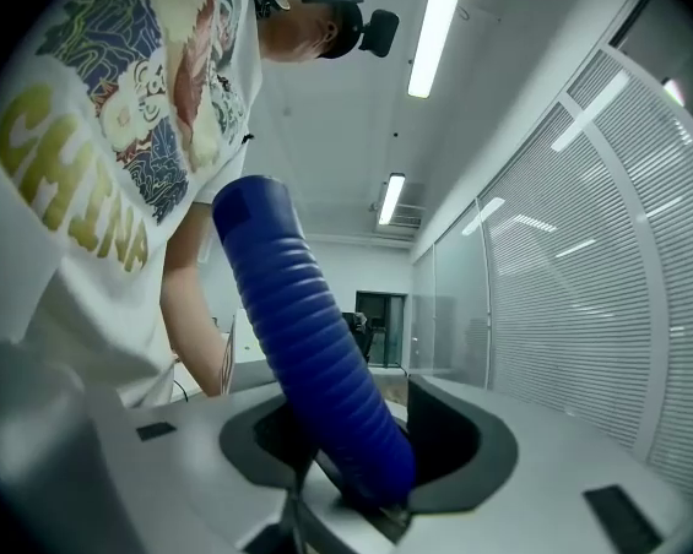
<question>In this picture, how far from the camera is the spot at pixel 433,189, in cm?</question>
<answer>322.4 centimeters</answer>
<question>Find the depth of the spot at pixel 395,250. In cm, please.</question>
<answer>425.5 centimeters</answer>
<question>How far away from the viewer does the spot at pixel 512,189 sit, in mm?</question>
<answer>1141 millimeters</answer>
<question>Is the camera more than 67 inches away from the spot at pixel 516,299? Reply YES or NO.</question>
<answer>NO</answer>
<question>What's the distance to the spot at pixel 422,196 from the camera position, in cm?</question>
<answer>368.4 centimeters</answer>
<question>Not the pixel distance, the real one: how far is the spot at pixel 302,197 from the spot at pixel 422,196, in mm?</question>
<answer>2809 millimeters</answer>
